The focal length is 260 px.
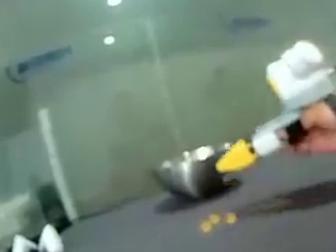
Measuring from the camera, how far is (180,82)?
89.7 cm

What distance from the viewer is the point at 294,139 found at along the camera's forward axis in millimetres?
297

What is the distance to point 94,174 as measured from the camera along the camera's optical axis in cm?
81.3

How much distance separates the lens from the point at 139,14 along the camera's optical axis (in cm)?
88.9

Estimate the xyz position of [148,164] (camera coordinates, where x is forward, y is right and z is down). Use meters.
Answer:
(0.849, -0.066, 0.125)

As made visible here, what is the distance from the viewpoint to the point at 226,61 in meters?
0.942

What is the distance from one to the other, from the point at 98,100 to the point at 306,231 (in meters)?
0.745

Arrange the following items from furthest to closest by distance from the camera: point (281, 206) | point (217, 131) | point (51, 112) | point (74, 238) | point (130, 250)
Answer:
point (217, 131) → point (51, 112) → point (74, 238) → point (130, 250) → point (281, 206)

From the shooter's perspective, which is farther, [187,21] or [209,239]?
[187,21]

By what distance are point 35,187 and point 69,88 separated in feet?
1.096

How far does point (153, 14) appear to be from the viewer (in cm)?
90.0

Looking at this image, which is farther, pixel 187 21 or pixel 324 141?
pixel 187 21

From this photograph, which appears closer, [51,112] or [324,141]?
[324,141]

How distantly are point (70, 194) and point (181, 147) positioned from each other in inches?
16.31

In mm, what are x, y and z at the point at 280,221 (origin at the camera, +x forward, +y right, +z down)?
(277, 135, 117)

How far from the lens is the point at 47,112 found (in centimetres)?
79.5

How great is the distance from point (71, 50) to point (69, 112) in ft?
0.702

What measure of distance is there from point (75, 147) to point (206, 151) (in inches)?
17.52

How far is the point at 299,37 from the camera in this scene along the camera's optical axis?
1.034 m

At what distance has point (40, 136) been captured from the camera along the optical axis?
0.784 meters

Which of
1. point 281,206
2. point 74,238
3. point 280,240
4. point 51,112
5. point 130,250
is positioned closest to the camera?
point 280,240

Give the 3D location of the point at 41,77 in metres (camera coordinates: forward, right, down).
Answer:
(0.797, -0.448, -0.176)

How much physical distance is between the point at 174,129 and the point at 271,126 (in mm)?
585
